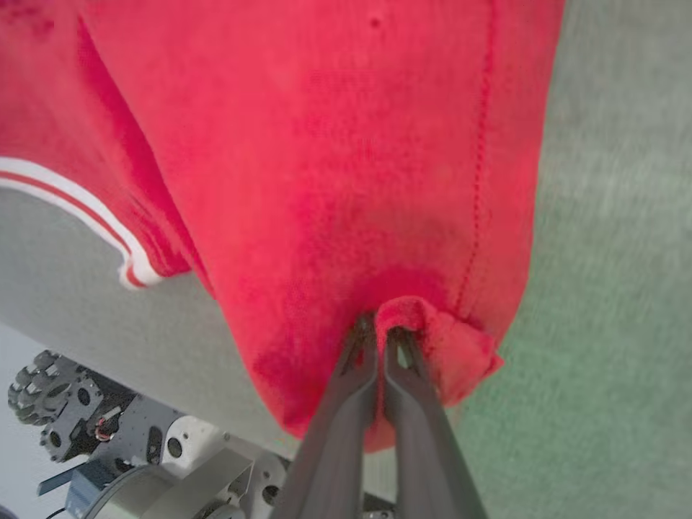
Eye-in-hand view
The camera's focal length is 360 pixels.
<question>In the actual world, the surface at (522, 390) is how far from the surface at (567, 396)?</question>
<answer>0.013 m.</answer>
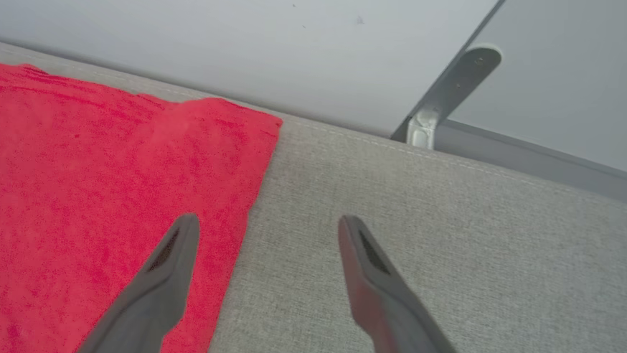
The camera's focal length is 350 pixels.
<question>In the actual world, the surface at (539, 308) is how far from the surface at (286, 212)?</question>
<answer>0.170 m.</answer>
